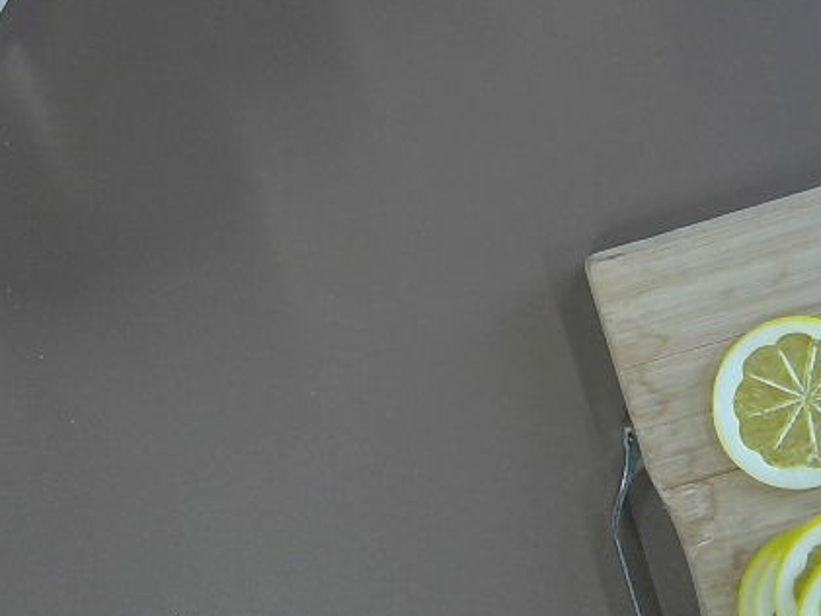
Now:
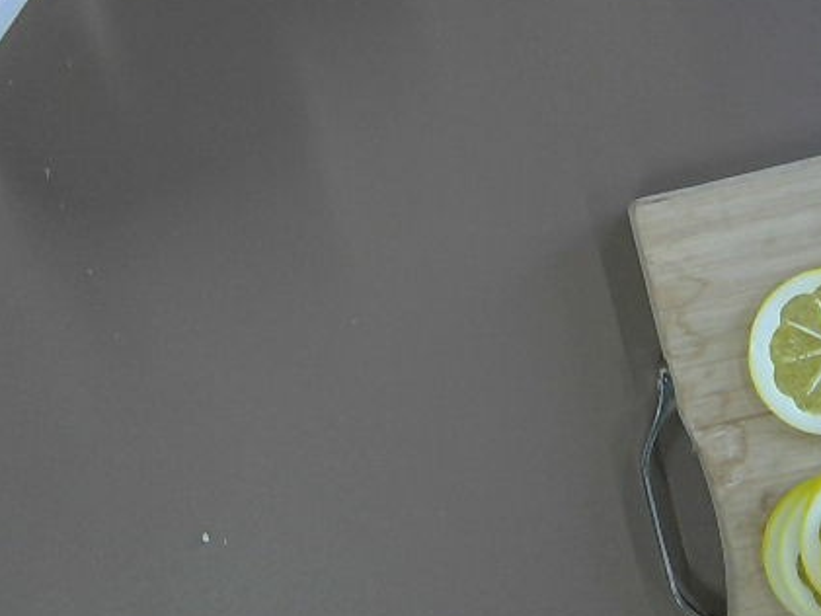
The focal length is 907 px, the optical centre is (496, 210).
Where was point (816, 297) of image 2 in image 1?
[778, 348]
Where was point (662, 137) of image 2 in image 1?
[615, 188]
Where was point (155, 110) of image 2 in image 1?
[96, 186]
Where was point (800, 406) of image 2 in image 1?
[768, 461]
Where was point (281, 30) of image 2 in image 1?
[221, 97]
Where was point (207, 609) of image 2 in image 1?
out of view
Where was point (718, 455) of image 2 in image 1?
[688, 514]
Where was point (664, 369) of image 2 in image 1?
[629, 428]
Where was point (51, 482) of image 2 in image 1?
[12, 572]
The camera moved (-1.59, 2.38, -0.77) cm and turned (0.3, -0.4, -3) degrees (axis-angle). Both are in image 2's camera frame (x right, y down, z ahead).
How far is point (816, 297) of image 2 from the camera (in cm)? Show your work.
Same point in image 1: (778, 348)
Lens distortion: small
Corrected for the turn = (778, 348) rotated by (-0.3, 0.4, 3) degrees = (777, 368)
Shift in y = 368 − 297 = 71 px
Pixels from centre = 368 − 210 = 158 px
Depth = (focal length × move down − pixels from centre × move ahead) ÷ shift = (907 × 2.38 − 158 × (-0.77)) ÷ 71 = (2158.66 − (-121.66)) ÷ 71 = 2280.32 ÷ 71 = 32.1 cm
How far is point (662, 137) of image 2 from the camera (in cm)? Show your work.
Same point in image 1: (615, 188)
Lens distortion: small
Corrected for the turn = (615, 188) rotated by (-0.3, 0.4, 3) degrees = (622, 199)
Shift in y = 199 − 137 = 62 px
Pixels from centre = 199 − 210 = -11 px
Depth = (focal length × move down − pixels from centre × move ahead) ÷ shift = (907 × 2.38 − (-11) × (-0.77)) ÷ 62 = (2158.66 − 8.47) ÷ 62 = 2150.19 ÷ 62 = 34.7 cm
